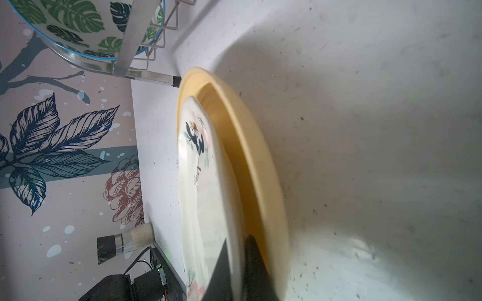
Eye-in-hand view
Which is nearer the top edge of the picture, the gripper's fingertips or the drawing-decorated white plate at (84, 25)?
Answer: The drawing-decorated white plate at (84, 25) is closer to the top edge than the gripper's fingertips.
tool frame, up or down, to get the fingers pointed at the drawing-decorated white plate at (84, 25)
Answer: Go up.
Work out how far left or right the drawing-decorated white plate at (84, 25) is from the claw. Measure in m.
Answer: About 0.170 m to the left.
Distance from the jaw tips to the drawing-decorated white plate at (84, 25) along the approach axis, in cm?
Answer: Looks like 16.5 cm.
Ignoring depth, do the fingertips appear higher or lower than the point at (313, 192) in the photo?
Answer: In the photo, the fingertips appear lower than the point at (313, 192).
